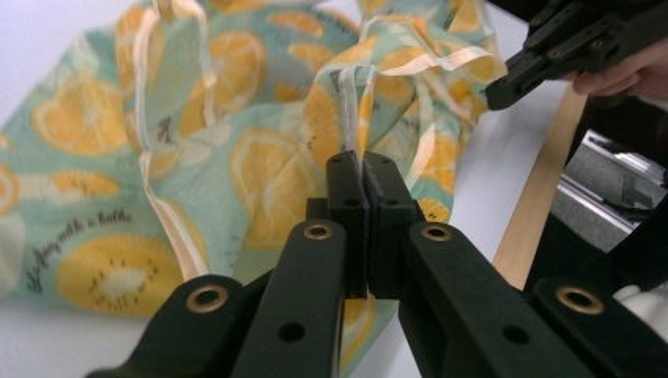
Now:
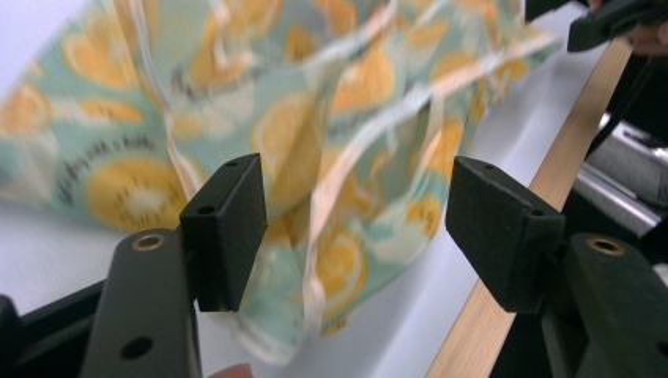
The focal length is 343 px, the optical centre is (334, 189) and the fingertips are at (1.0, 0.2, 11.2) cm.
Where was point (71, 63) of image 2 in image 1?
[41, 131]
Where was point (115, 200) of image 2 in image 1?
[90, 285]
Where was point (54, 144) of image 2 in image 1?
[21, 227]
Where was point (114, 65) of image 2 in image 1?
[88, 131]
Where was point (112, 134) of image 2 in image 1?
[86, 211]
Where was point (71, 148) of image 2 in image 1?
[40, 231]
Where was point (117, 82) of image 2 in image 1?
[92, 150]
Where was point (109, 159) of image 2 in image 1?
[83, 239]
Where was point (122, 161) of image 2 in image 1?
[96, 240]
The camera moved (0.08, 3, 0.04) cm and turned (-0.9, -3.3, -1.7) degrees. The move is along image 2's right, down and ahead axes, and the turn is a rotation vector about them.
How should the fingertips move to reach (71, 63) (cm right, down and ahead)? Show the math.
Same point in image 1: (41, 131)
Lens distortion: small
With the camera's turn undone = (41, 131) rotated by (0.9, 3.3, 1.7) degrees = (75, 120)
Shift in y = 120 - 63 = 57 px
Pixels from centre = 120 - 189 = -69 px
Depth = (focal length × move down - pixels from centre × move ahead) / shift = (343 × 3 - (-69) × 0.04) / 57 = (1029 - (-2.76)) / 57 = 1031.76 / 57 = 18.1 cm
Right of the camera = (x - centre x) × depth / focal length = (71 - 334) × 18.1 / 343 = -13.9 cm
Down from the camera = (y - centre y) × depth / focal length = (63 - 189) × 18.1 / 343 = -6.6 cm
From the fingertips = (right, down, depth) - fingertips = (-13.9, -6.6, 18.1) - (1.0, 0.2, 11.2) = (-14.9, -6.8, 6.9) cm
Would the fingertips close on that exact spot? no
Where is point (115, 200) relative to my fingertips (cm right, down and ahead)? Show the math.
Same point in image 1: (90, 285)
Lens distortion: small
With the camera's turn undone = (90, 285) rotated by (0.9, 3.3, 1.7) degrees = (117, 269)
Shift in y = 269 - 200 = 69 px
Pixels from centre = 269 - 189 = 80 px
Depth = (focal length × move down - pixels from centre × move ahead) / shift = (343 × 3 - 80 × 0.04) / 69 = (1029 - 3.2) / 69 = 1025.8 / 69 = 14.9 cm
Right of the camera = (x - centre x) × depth / focal length = (115 - 334) × 14.9 / 343 = -9.5 cm
Down from the camera = (y - centre y) × depth / focal length = (200 - 189) × 14.9 / 343 = 0.5 cm
From the fingertips = (right, down, depth) - fingertips = (-9.5, 0.5, 14.9) - (1.0, 0.2, 11.2) = (-10.5, 0.3, 3.7) cm
Would the fingertips close on that exact spot? no
